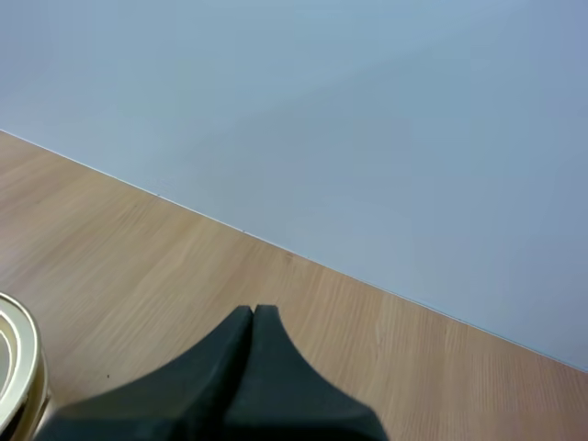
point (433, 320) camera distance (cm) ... 43.8
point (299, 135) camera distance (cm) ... 36.9
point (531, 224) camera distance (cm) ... 33.9
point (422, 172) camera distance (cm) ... 34.7
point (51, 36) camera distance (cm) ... 40.2
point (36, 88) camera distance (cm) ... 46.6
